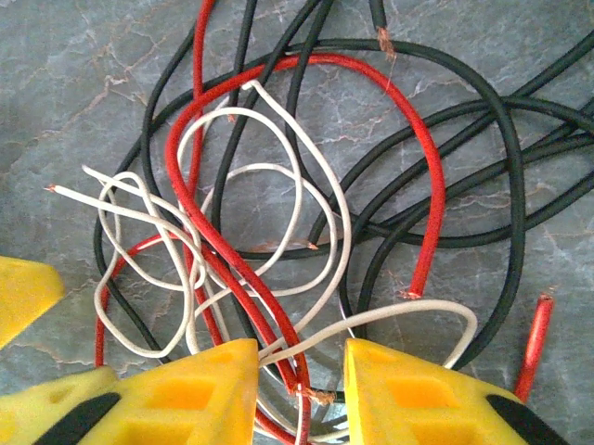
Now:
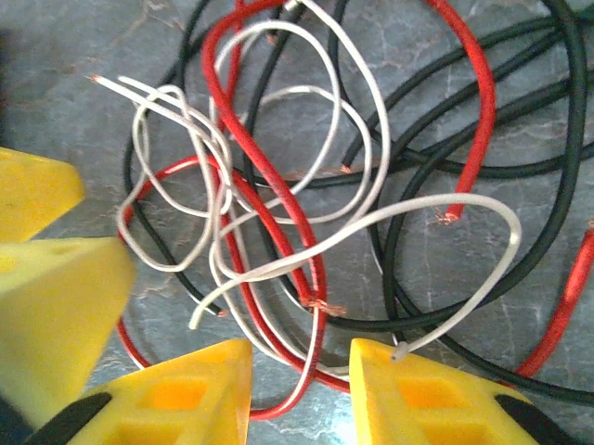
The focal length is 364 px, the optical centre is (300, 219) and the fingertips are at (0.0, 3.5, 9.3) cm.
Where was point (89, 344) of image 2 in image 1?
out of view
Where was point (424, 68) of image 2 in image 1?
[378, 144]
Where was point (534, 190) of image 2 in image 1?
[489, 256]
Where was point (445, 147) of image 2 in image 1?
[405, 221]
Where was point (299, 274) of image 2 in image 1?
[282, 364]
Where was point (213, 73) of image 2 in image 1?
[175, 165]
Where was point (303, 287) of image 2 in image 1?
[287, 377]
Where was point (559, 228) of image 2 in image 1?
[515, 293]
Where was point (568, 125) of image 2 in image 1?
[511, 200]
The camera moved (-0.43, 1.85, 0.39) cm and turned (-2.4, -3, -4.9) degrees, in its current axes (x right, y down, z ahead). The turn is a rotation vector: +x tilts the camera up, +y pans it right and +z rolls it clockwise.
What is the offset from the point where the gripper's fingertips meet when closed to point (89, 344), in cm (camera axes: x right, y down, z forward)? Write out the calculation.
In image 1: out of view, so can't triangulate
Depth by eye ≈ 7.9 cm
Right of the camera = (x − centre x) × depth / focal length = (89 − 300) × 7.9 / 364 = -4.6 cm
Down from the camera = (y − centre y) × depth / focal length = (344 − 219) × 7.9 / 364 = 2.7 cm
Offset = (right, down, depth) − fingertips = (-4.6, 2.7, 7.9) − (0.0, 3.5, 9.3) = (-4.6, -0.8, -1.4) cm
Is that point where the fingertips would close? maybe
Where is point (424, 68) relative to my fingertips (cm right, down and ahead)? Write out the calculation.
In image 1: (378, 144)
Lens distortion: small
Corrected for the turn = (378, 144) rotated by (2.4, 3, 4.9) degrees = (406, 135)
Disparity in y = 135 − 68 = 67 px
Pixels from centre = 135 − 219 = -84 px
Depth = (focal length × move down − pixels from centre × move ahead) / disparity = (364 × 1.85 − (-84) × 0.39) / 67 = (673.4 − (-32.76)) / 67 = 706.16 / 67 = 10.5 cm
Right of the camera = (x − centre x) × depth / focal length = (424 − 300) × 10.5 / 364 = 3.6 cm
Down from the camera = (y − centre y) × depth / focal length = (68 − 219) × 10.5 / 364 = -4.4 cm
Offset = (right, down, depth) − fingertips = (3.6, -4.4, 10.5) − (0.0, 3.5, 9.3) = (3.6, -7.9, 1.2) cm
Is that point where the fingertips would close? no
